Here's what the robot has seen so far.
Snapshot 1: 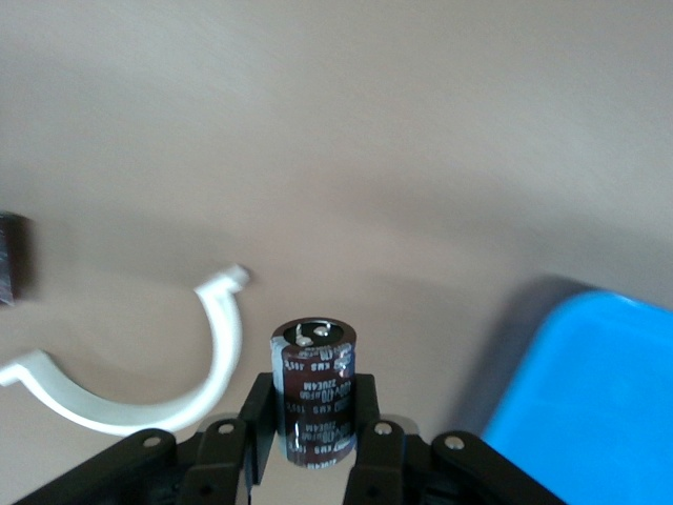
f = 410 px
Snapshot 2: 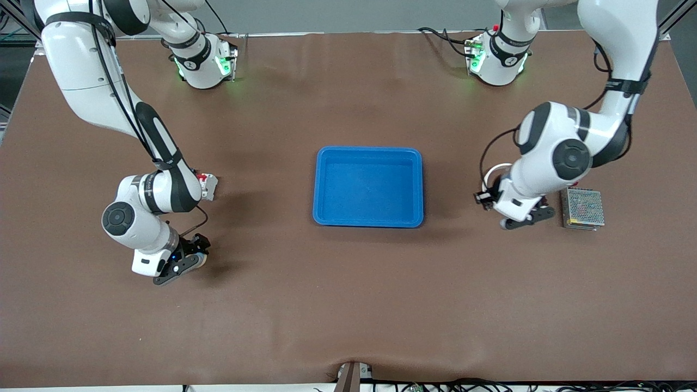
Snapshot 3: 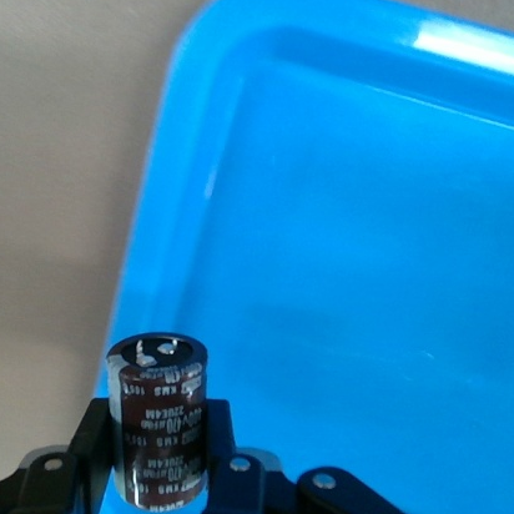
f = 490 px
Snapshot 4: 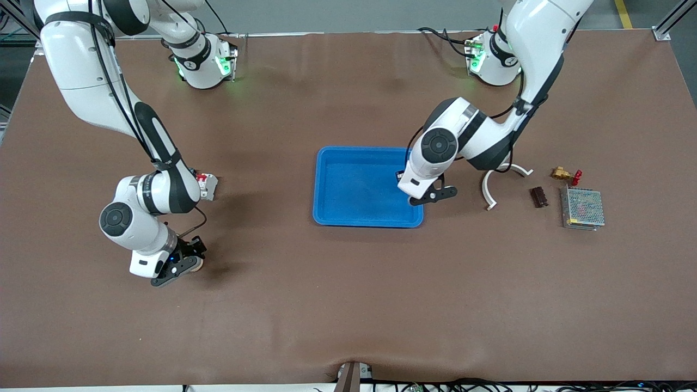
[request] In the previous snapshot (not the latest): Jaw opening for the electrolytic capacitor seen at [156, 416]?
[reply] approximately 1.0 inches
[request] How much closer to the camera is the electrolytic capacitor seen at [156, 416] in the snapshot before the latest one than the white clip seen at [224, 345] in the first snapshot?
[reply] 6.0 inches
